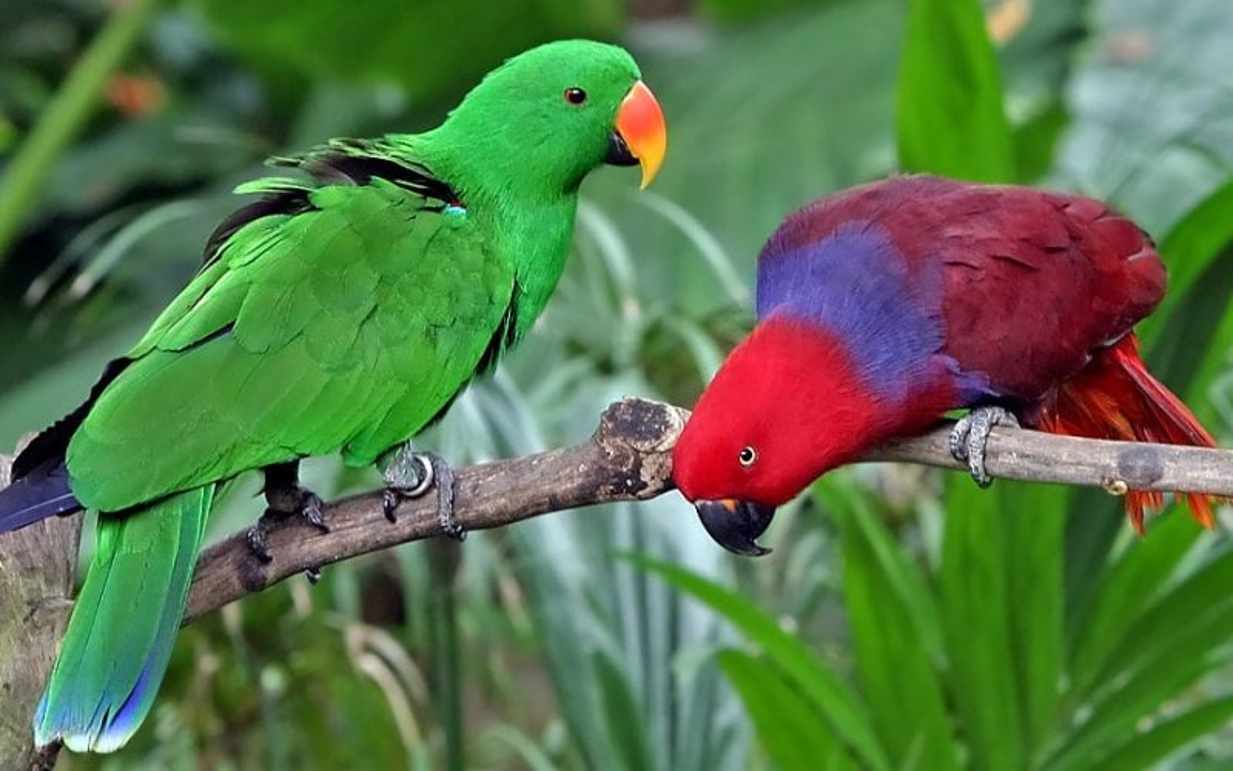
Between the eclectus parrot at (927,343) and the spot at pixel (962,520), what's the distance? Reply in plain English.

Going straight from the eclectus parrot at (927,343) to the spot at pixel (962,520) covers 8.8 cm.

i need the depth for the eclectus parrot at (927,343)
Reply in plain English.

The distance from the camera to the eclectus parrot at (927,343) is 90.6 cm.

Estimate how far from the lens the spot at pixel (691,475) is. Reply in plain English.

Relative to the camera, the spot at pixel (691,475) sits at a depth of 84.0 cm.

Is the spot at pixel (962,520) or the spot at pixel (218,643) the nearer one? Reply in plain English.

Of the spot at pixel (962,520) and the spot at pixel (218,643), the shallower in depth is the spot at pixel (962,520).

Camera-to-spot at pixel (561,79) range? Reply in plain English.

The spot at pixel (561,79) appears at a camera distance of 98.8 cm.

